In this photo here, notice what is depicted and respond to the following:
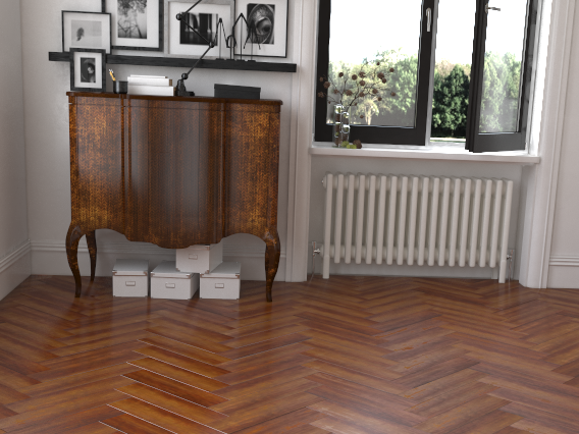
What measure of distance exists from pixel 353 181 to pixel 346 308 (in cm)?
109

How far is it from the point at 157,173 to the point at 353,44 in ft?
5.74

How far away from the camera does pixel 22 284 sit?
576cm

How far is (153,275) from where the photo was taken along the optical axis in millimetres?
5502

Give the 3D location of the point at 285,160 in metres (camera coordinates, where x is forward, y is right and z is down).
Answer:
(6.02, -0.02, -0.37)

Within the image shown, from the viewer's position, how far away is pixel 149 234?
5351mm

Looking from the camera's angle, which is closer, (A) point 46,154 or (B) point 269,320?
(B) point 269,320

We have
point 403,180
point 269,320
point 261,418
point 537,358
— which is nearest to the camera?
point 261,418

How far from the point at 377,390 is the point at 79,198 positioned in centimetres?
233

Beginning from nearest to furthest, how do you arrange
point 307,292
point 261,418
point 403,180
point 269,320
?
point 261,418
point 269,320
point 307,292
point 403,180

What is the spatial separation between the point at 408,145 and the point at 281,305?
1.59 meters

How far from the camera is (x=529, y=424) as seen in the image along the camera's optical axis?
3.58 metres

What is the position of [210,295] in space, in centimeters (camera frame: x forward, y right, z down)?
(556, -48, 49)

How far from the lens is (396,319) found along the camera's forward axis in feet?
17.0

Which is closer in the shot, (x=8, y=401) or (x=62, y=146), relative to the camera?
(x=8, y=401)

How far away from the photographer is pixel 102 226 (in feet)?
17.7

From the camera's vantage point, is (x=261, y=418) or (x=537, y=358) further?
(x=537, y=358)

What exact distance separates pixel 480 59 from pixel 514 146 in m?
0.79

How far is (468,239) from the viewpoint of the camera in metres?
6.38

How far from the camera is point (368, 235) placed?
6.22m

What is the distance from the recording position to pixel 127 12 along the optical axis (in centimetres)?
582

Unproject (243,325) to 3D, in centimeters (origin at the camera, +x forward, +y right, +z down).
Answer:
(496, -25, 60)

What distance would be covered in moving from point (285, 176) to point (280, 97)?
514mm
